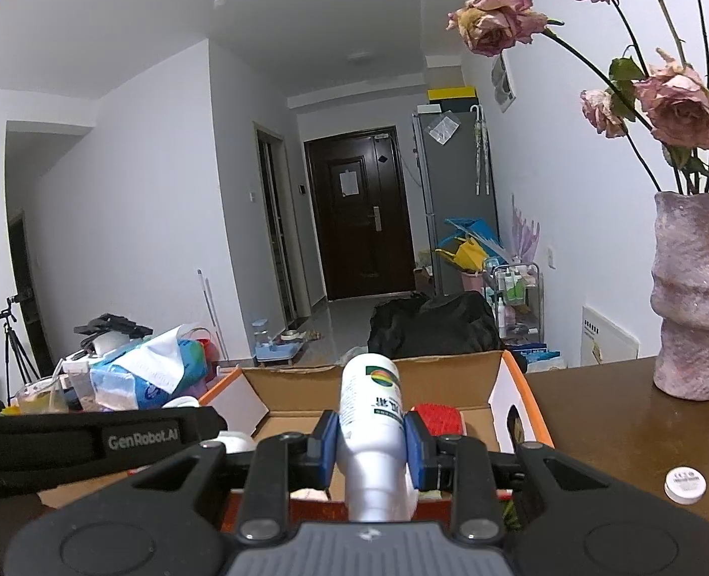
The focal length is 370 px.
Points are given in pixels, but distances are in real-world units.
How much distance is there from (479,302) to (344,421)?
1353mm

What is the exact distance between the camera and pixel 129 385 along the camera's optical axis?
1.161ft

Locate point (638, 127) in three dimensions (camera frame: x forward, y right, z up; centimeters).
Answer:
(68.5, 71.0, 44.2)

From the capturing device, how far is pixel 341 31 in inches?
107.99

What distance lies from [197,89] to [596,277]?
288.2 centimetres

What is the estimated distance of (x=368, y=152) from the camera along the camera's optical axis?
4454mm

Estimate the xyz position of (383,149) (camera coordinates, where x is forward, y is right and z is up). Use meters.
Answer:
(4.420, 0.337, 1.725)

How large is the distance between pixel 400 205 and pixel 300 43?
7.596ft

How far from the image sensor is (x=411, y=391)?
41.0 cm

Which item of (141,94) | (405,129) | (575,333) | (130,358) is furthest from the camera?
(405,129)

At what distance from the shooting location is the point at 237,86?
2896mm

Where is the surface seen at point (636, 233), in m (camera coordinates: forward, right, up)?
(0.801, 0.764, 0.175)

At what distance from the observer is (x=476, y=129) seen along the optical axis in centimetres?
261.6

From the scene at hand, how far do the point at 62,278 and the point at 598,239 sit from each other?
165.96 inches

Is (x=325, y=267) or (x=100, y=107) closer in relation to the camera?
(x=100, y=107)

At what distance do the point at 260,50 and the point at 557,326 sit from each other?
3.25 m

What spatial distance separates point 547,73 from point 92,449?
1.68 m

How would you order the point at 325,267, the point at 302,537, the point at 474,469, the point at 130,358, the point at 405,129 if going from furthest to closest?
the point at 325,267
the point at 405,129
the point at 130,358
the point at 474,469
the point at 302,537

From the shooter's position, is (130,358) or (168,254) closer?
(130,358)

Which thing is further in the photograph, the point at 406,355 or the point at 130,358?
the point at 406,355

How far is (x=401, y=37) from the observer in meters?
2.94

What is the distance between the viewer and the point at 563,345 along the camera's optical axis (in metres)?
1.48

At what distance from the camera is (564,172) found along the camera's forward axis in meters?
1.27
